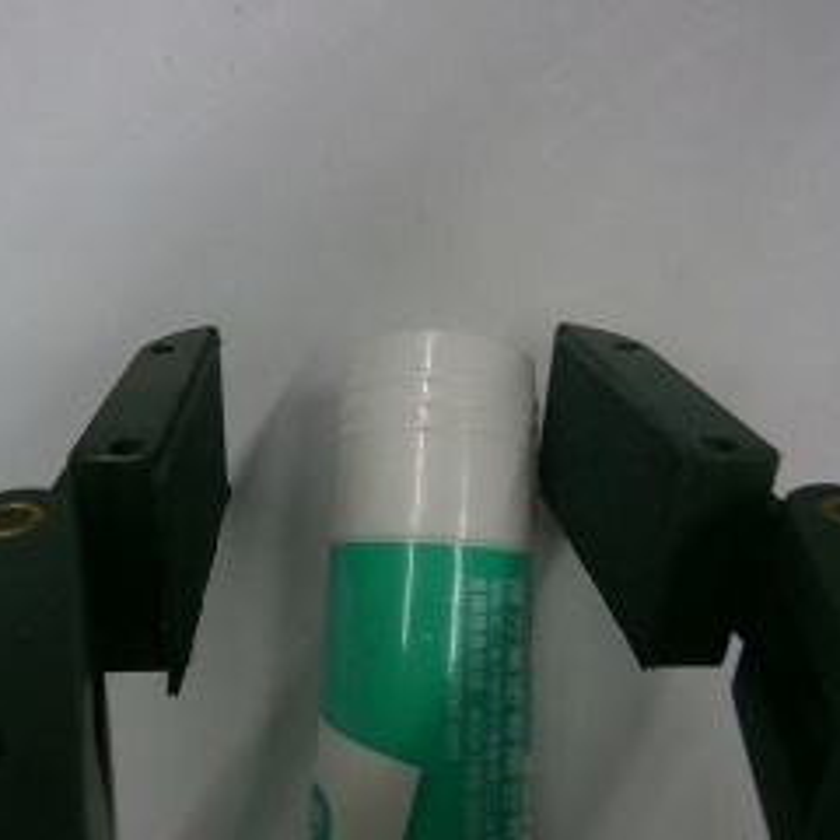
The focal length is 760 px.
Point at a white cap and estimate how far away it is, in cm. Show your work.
Position in the image: (439, 386)
Edges: (432, 537), (440, 334)
Size in pixels = √((440 - 432)² + (537 - 334)²) = 203 px
Actual size ≈ 2.6 cm
Depth = focal length × actual size / size in pixels = 760 × 2.6 / 203 = 9.7 cm
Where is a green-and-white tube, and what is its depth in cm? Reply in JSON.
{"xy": [428, 694], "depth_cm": 8.3}
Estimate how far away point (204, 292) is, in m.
0.124
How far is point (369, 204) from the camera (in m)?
0.127
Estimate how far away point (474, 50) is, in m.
0.133
